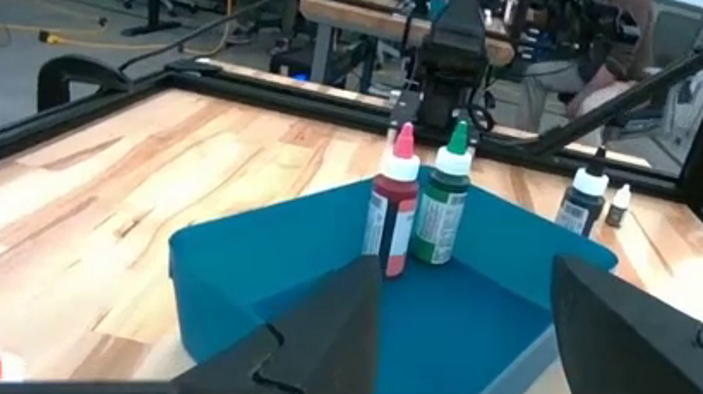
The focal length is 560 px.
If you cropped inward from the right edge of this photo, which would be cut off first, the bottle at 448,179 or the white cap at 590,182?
the white cap
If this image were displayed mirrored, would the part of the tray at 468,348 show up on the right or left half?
left
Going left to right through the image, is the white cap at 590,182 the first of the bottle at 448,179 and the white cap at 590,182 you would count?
no
